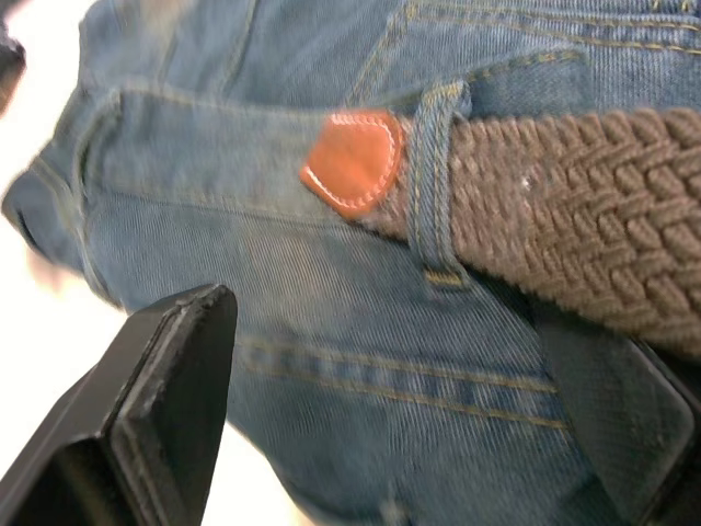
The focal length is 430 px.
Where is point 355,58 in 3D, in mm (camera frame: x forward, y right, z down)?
(135, 2, -63)

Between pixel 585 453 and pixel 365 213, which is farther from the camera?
pixel 365 213

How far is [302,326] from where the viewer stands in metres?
0.120

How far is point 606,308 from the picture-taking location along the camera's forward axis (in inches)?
2.60

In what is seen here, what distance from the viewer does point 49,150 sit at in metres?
0.234

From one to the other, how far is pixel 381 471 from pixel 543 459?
3.9cm

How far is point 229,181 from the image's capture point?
0.488ft

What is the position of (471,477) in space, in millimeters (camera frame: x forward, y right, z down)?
(92, 26, 47)

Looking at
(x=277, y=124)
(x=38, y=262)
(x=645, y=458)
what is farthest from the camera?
(x=38, y=262)

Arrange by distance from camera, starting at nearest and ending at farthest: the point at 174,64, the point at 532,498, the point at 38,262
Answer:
1. the point at 532,498
2. the point at 174,64
3. the point at 38,262

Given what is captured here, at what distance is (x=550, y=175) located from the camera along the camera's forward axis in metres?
0.073

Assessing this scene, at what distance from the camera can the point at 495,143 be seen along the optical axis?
87 millimetres

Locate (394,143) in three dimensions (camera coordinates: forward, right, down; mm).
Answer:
(102, 11, -28)

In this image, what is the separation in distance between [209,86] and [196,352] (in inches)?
5.61

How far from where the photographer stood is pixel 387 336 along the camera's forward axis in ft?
0.348

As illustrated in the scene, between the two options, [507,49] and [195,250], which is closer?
[507,49]

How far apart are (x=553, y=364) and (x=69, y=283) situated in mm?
249

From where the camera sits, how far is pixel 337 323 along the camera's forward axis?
0.375 feet

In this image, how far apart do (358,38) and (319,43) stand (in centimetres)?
1.7

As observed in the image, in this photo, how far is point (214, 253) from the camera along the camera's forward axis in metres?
0.147

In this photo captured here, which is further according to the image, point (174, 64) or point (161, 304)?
point (174, 64)

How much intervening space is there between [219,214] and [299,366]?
6.3 centimetres
